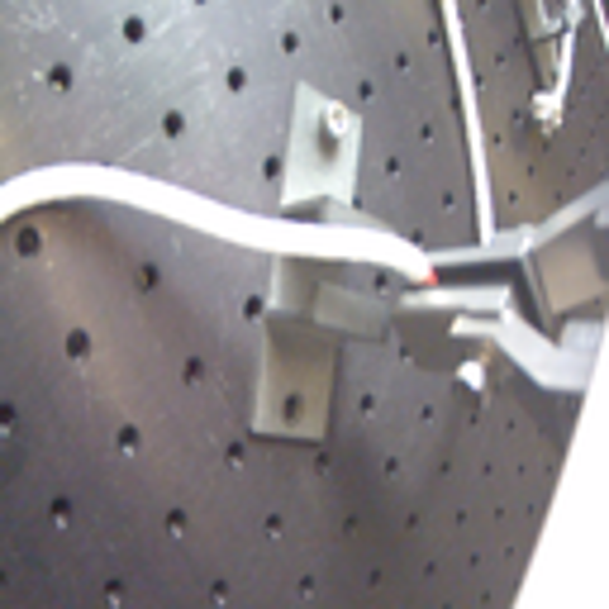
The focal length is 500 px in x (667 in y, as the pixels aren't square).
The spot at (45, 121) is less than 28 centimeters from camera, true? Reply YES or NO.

YES

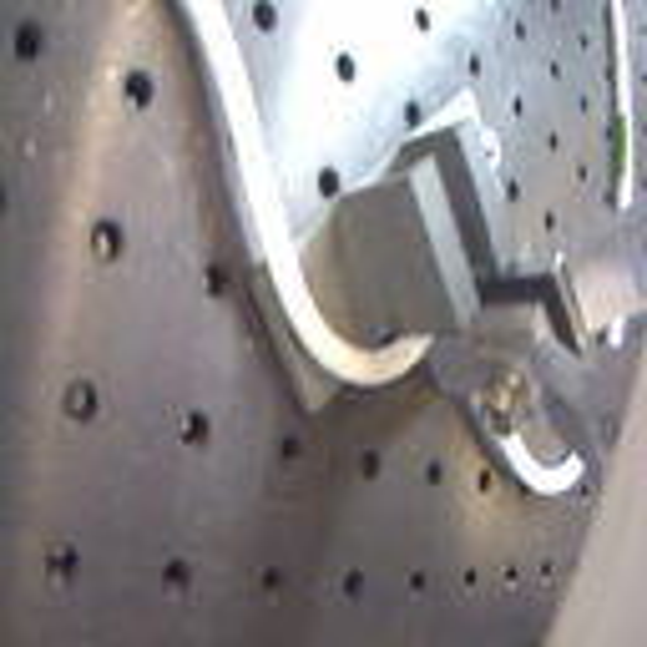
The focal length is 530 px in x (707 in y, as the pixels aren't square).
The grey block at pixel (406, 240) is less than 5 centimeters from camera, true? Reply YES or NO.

NO

